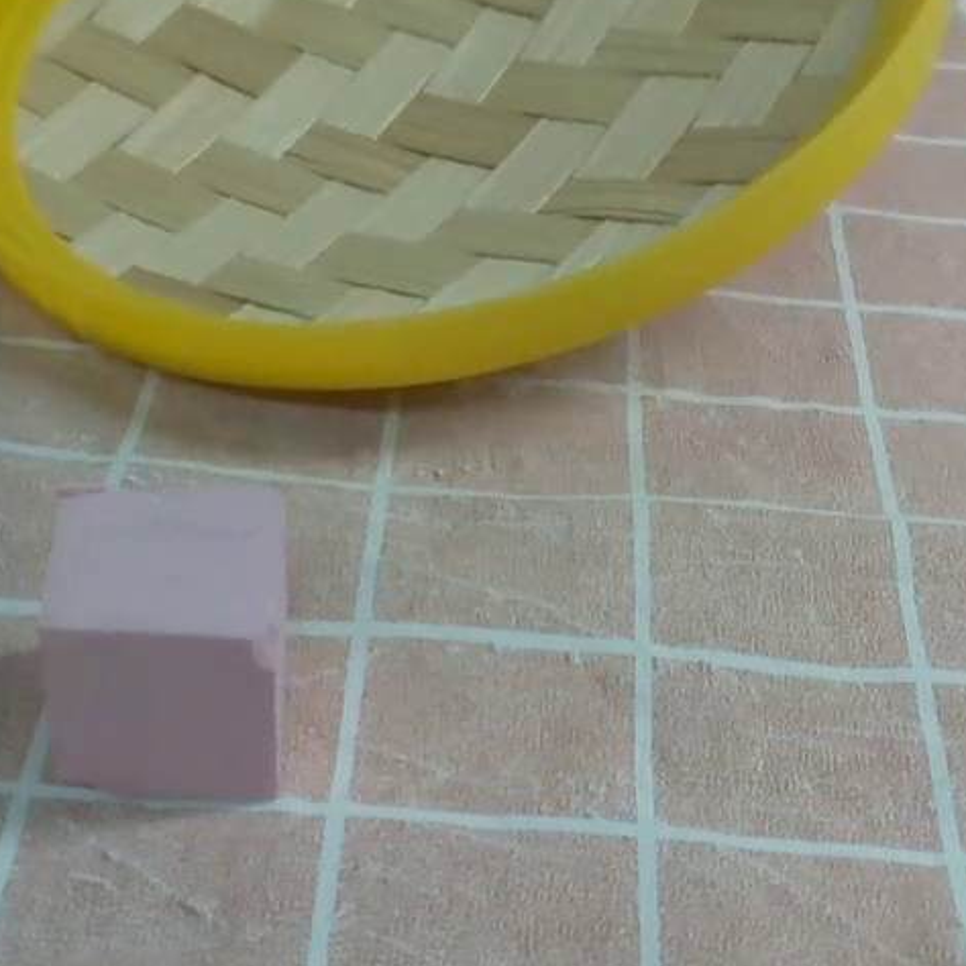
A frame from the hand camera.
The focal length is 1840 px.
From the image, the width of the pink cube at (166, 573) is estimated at 3 cm.
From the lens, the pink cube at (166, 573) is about 27 cm away.
